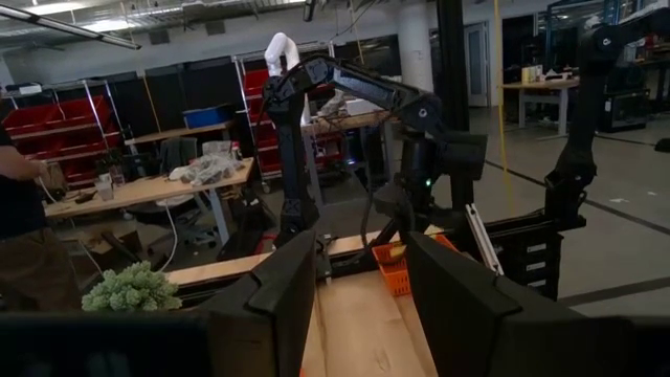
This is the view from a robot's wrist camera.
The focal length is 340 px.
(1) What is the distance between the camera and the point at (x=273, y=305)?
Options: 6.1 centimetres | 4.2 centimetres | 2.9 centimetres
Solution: 6.1 centimetres
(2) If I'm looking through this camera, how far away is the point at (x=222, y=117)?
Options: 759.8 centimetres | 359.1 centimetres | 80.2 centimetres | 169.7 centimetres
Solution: 359.1 centimetres
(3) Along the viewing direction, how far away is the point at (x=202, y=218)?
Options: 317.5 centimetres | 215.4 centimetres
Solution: 317.5 centimetres
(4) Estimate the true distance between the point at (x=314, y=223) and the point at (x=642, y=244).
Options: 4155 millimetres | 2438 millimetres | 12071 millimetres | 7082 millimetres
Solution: 2438 millimetres
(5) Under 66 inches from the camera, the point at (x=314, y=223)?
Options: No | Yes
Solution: Yes
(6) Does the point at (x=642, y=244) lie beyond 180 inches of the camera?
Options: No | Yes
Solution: No
